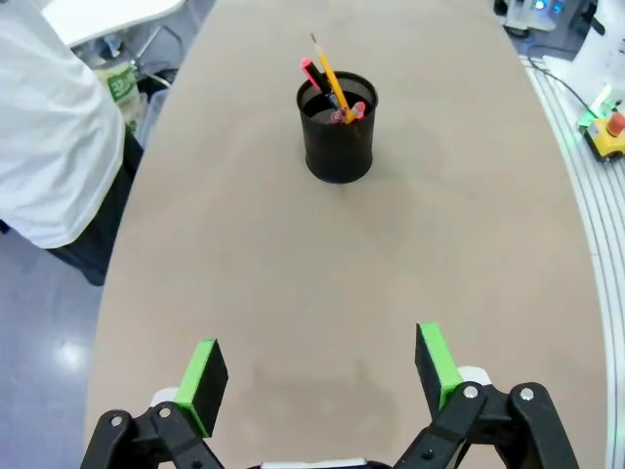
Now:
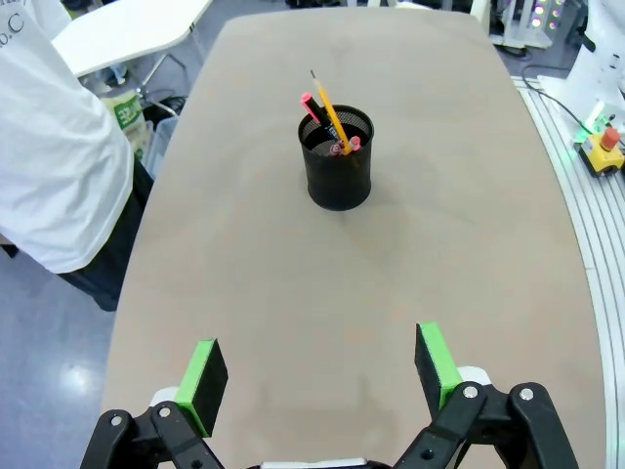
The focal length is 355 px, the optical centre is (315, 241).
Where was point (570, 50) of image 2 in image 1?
[574, 34]
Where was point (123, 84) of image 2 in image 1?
[117, 56]
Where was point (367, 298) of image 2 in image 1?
[367, 276]
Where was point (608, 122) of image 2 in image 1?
[615, 107]
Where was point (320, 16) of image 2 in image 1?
out of view
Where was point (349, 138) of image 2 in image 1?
[351, 105]
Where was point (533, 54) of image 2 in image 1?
[536, 36]
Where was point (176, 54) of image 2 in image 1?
[171, 25]
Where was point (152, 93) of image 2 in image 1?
[147, 65]
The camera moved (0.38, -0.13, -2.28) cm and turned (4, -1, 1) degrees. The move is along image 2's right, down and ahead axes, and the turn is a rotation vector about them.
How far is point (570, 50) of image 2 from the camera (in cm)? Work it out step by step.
In image 1: (574, 34)
Lens distortion: too large to triangulate
Depth ~ 206.8 cm
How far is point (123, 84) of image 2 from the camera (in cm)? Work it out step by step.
In image 1: (117, 56)
Lens distortion: too large to triangulate
Depth ~ 243.8 cm
